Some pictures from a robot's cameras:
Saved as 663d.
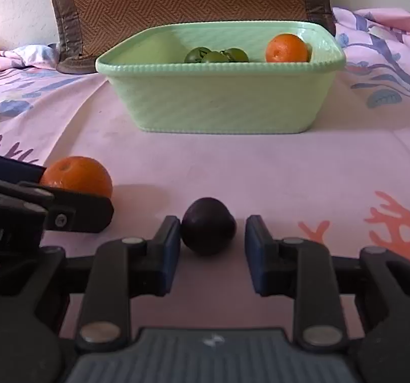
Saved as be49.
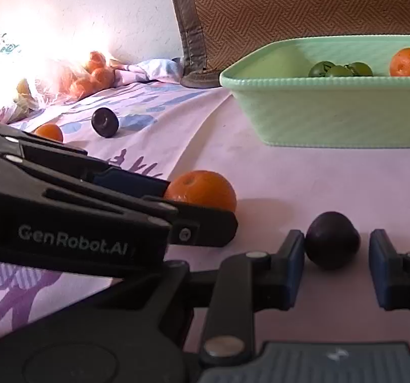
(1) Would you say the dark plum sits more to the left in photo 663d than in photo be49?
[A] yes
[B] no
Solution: [A]
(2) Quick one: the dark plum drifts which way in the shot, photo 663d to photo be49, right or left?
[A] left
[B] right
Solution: [B]
